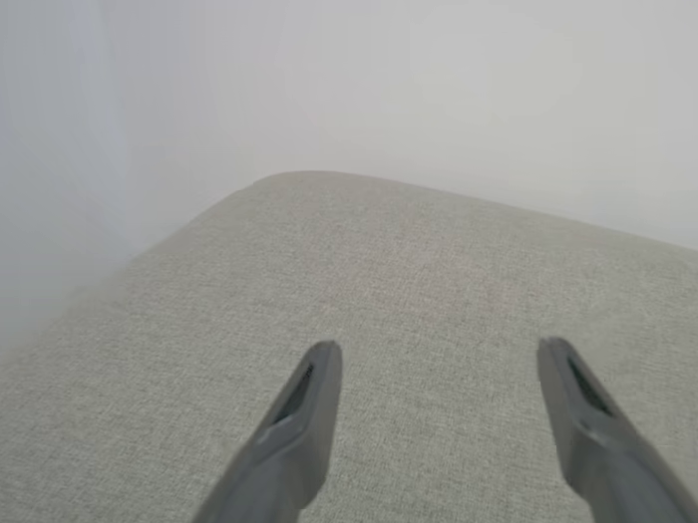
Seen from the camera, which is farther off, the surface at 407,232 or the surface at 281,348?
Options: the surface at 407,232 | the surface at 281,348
the surface at 407,232

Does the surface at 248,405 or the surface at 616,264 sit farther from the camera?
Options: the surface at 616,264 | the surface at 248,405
the surface at 616,264

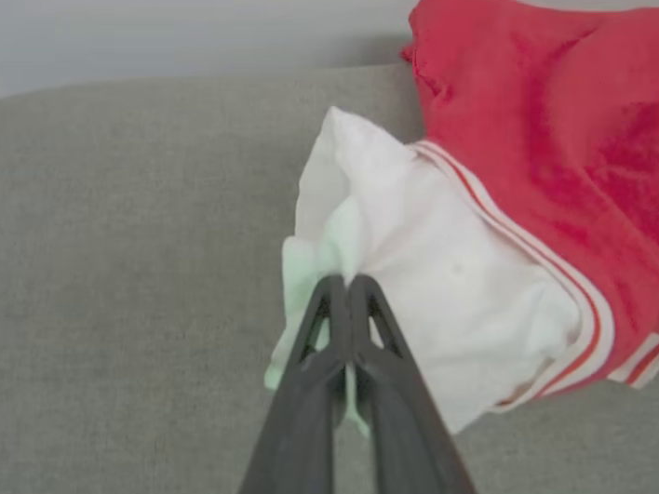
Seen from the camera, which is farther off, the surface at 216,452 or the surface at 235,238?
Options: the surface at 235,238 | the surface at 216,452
the surface at 235,238

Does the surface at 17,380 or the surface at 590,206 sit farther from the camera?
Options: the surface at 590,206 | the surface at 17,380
the surface at 17,380

